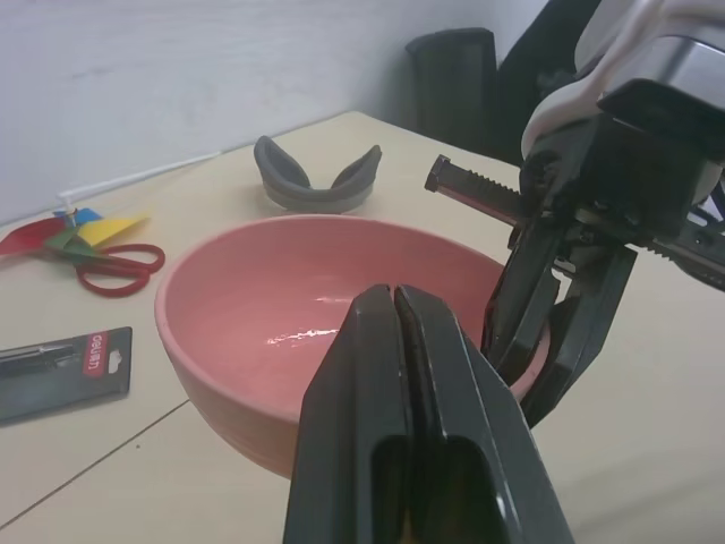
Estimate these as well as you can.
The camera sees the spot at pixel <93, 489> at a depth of 0.29 metres.
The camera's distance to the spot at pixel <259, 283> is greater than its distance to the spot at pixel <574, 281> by 0.05 metres.
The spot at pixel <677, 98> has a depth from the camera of 0.11 metres.
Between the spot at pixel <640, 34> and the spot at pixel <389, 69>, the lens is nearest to the spot at pixel <640, 34>.
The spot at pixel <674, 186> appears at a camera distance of 0.12 metres.
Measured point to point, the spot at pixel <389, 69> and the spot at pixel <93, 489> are 0.84 metres apart.
